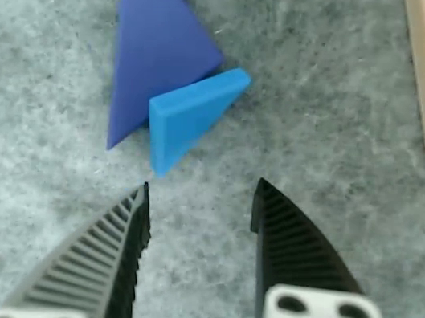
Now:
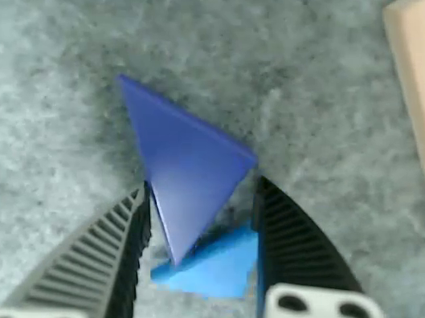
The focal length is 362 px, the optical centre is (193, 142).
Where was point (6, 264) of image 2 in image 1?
[4, 144]
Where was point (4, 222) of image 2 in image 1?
[12, 94]
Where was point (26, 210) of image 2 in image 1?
[36, 84]
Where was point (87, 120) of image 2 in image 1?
out of view
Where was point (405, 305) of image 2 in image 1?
[400, 260]
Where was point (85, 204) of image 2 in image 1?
[95, 86]
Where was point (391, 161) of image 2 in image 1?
[395, 83]
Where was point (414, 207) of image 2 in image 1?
[414, 140]
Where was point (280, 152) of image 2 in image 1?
[290, 58]
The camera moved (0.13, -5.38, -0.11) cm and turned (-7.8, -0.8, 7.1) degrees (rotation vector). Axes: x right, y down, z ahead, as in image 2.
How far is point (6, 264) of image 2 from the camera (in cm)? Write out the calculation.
In image 1: (4, 144)
Lens distortion: small
Without the rotation = (4, 144) rotated by (7.8, 0.8, -7.1) degrees = (8, 118)
Disparity in y = 118 - 264 = -146 px
Pixels from centre = 118 - 142 = -24 px
Depth = (focal length * move down - pixels from centre * move ahead) / disparity = (362 * (-5.38) - (-24) * (-0.11)) / (-146) = (-1947.56 - 2.64) / (-146) = -1950.2 / (-146) = 13.4 cm
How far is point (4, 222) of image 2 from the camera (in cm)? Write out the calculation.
In image 1: (12, 94)
Lens distortion: small
Without the rotation = (12, 94) rotated by (7.8, 0.8, -7.1) degrees = (6, 66)
Disparity in y = 66 - 222 = -156 px
Pixels from centre = 66 - 142 = -76 px
Depth = (focal length * move down - pixels from centre * move ahead) / disparity = (362 * (-5.38) - (-76) * (-0.11)) / (-156) = (-1947.56 - 8.36) / (-156) = -1955.92 / (-156) = 12.5 cm
